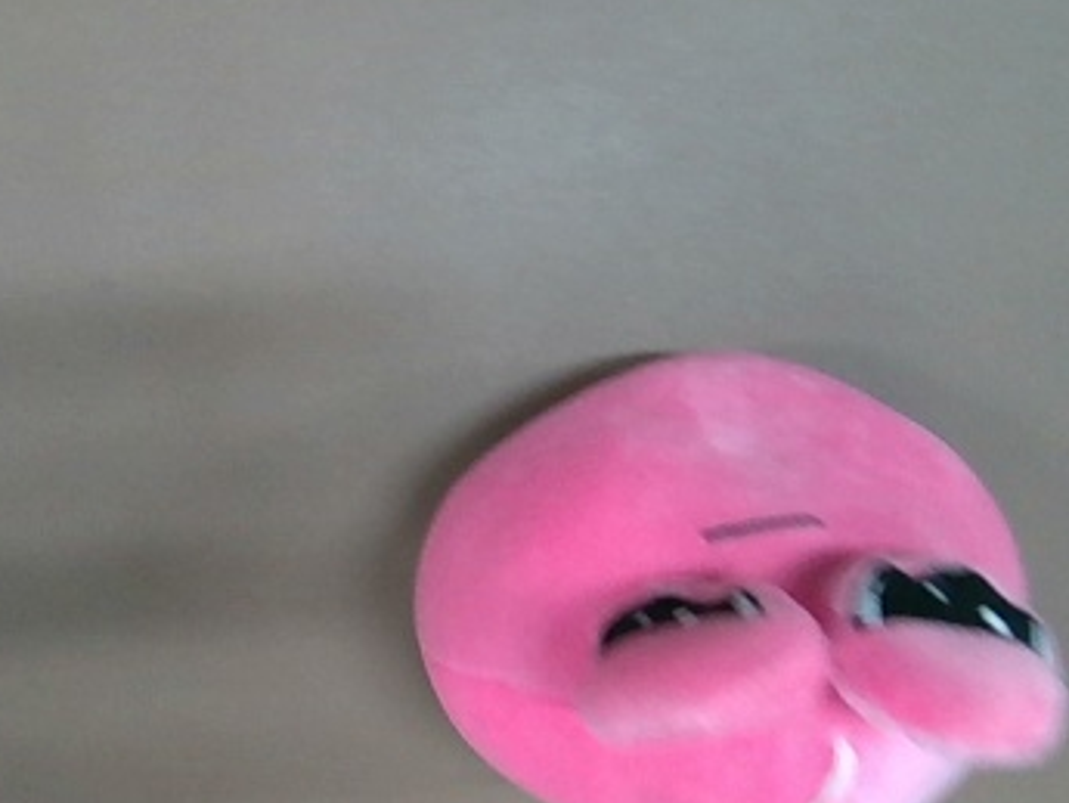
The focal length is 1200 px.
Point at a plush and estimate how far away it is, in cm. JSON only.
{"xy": [726, 615], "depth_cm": 29.1}
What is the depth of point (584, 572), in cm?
33.8
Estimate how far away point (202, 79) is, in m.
0.424
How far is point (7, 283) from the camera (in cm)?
44.0
